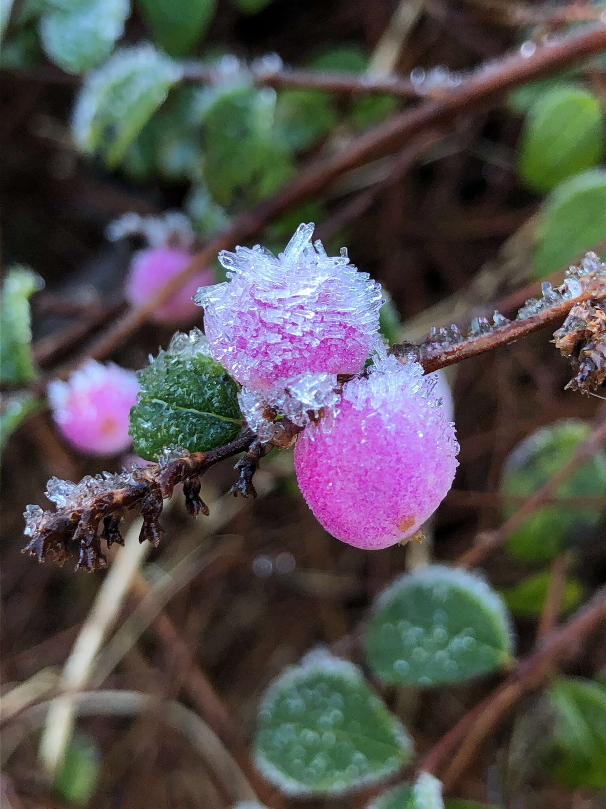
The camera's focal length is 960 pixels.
Input: Any idea how wide the frosted green leaf at (326, 730) is?
Output: About 1.0 cm.
Input: Which is closer: the berry cluster at (363, 418), the frosted green leaf at (326, 730)?
Output: The berry cluster.
Input: Work out how long the berry cluster at (363, 418) is.
Output: About 1.4 cm.
